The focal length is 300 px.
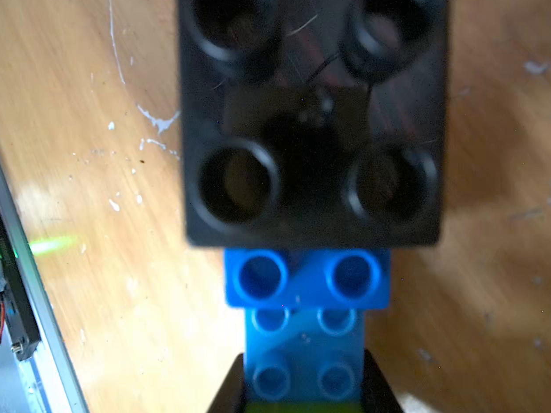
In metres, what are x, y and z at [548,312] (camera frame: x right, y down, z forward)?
(0.065, 0.023, 0.067)

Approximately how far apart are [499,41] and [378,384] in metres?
0.085

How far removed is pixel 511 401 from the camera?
74 mm

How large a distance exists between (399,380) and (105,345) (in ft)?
0.719

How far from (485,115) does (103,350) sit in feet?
0.889

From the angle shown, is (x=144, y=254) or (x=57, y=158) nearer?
(x=144, y=254)

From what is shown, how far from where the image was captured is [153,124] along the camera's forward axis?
0.153 meters

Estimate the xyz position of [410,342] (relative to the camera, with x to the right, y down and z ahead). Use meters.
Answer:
(0.041, 0.038, 0.088)

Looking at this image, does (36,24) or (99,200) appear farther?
(36,24)

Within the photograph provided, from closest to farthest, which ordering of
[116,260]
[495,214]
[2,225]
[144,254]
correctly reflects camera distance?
[495,214]
[144,254]
[116,260]
[2,225]

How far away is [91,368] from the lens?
0.831ft

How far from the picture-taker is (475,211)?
0.073 metres

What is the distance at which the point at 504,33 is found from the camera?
0.065 meters

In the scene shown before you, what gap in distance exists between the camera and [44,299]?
1.010ft

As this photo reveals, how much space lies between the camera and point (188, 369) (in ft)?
0.538

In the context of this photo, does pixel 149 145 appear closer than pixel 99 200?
Yes

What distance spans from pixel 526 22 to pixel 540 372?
7.7 cm

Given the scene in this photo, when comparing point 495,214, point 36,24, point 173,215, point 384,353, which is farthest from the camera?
point 36,24

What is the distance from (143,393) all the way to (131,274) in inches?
2.98

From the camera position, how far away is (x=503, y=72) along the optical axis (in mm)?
66

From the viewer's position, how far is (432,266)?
0.266ft

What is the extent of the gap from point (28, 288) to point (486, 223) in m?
0.408

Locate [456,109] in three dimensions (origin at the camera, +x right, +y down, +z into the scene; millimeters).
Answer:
(46, -23, 72)
